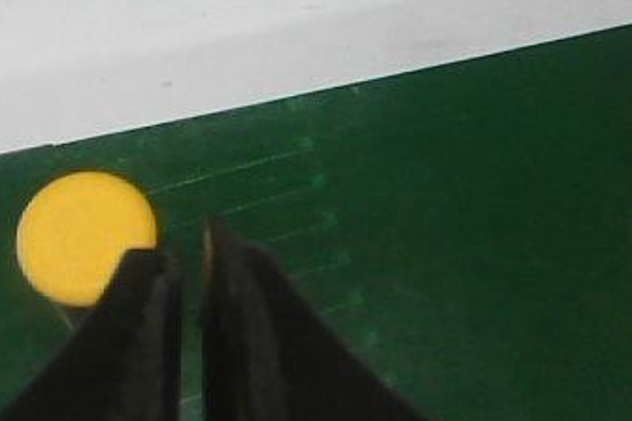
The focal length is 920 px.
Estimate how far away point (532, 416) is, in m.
0.30
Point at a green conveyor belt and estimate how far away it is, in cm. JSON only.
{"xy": [453, 210], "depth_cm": 33.0}
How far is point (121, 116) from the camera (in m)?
0.43
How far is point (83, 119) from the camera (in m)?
0.42
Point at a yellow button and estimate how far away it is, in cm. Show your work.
Position in the image: (76, 231)
Opposite edges: (31, 281), (131, 184)
Size in pixels = √((131 - 31)² + (281 - 184)²) = 139 px
Real size ≈ 3.7 cm
Distance from the camera = focal length × real size / size in pixels = 920 × 3.7 / 139 = 24.5 cm
